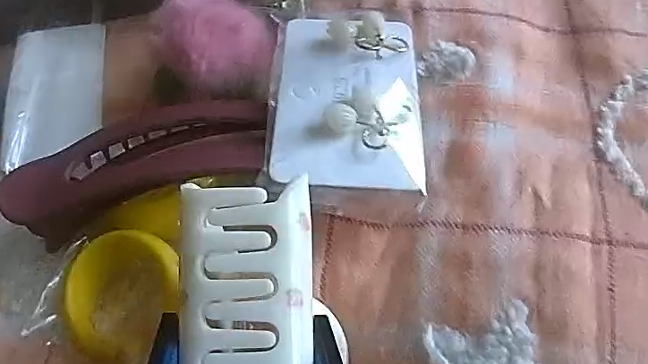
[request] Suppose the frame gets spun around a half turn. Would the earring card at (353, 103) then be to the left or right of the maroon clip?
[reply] left
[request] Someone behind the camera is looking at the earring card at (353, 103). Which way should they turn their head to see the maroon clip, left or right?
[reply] left
